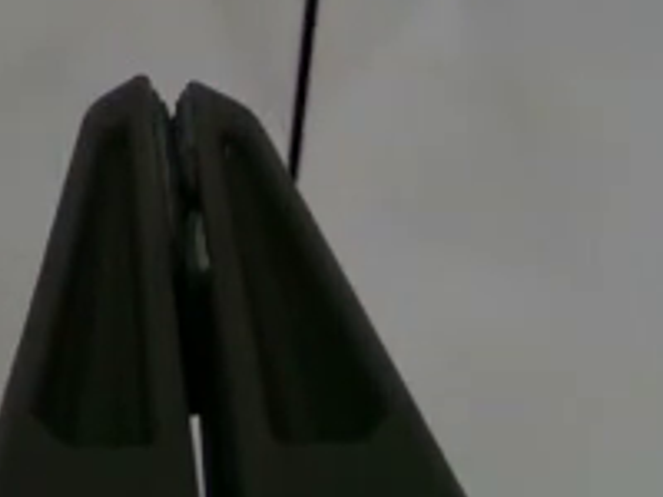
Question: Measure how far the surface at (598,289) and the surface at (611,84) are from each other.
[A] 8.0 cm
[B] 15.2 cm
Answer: A

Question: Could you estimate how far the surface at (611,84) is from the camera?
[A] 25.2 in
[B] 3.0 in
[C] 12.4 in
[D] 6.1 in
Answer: C

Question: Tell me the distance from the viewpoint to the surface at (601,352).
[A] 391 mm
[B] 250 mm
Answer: A

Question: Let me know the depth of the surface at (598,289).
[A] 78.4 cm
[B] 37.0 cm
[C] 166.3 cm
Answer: B

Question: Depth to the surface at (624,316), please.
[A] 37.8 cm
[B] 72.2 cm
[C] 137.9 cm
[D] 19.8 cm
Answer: A

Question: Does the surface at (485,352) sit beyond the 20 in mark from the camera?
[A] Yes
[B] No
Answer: B

